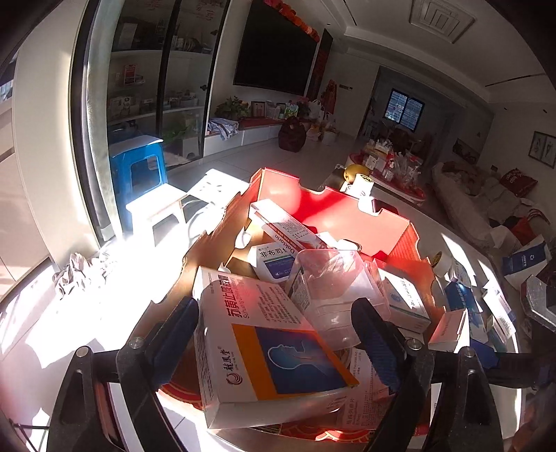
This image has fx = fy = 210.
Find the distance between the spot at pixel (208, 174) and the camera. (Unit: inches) 62.3 inches.
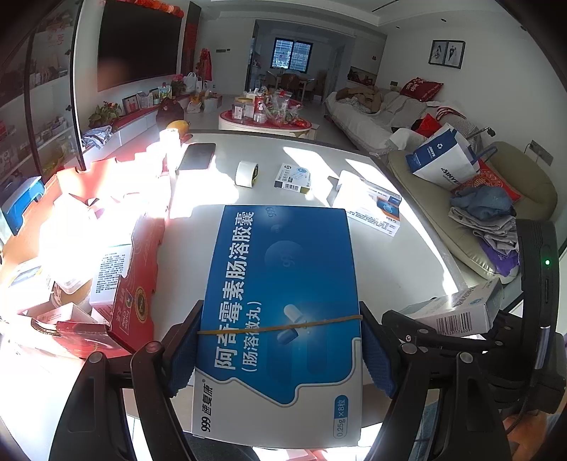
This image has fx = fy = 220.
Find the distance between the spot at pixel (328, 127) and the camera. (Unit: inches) 114.4 inches.
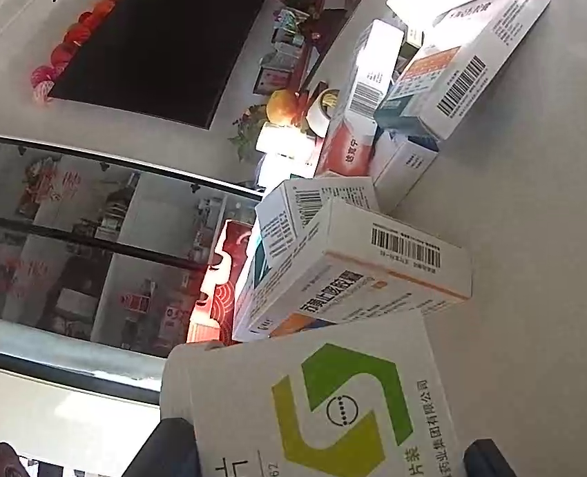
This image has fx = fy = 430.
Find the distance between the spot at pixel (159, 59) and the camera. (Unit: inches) 101.0 inches.
